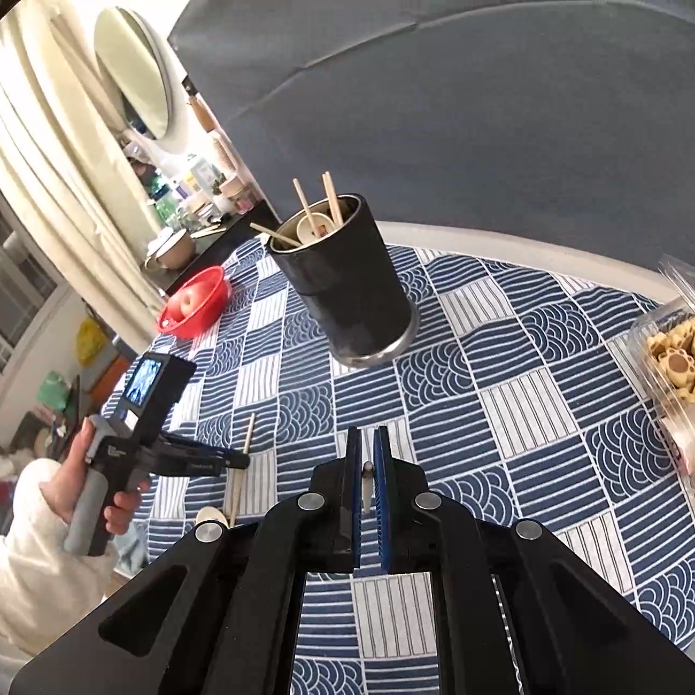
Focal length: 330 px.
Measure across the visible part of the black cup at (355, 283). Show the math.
Physical size ≈ 9.6 cm
Edge pixels: (309, 311), (391, 262)
Size in the image = √((391 - 309)² + (311 - 262)²) = 96 px
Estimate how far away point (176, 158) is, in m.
0.883
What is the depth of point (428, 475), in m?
0.268
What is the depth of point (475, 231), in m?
0.440
